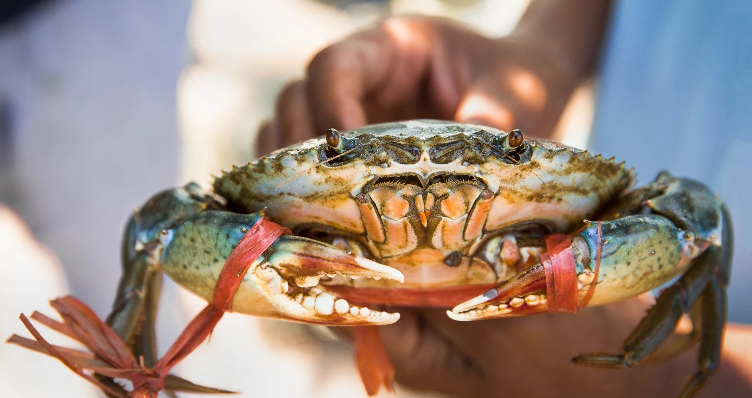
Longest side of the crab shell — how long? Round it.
~14cm
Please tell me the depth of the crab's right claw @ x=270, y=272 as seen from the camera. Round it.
~20cm
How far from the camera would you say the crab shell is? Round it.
~20cm
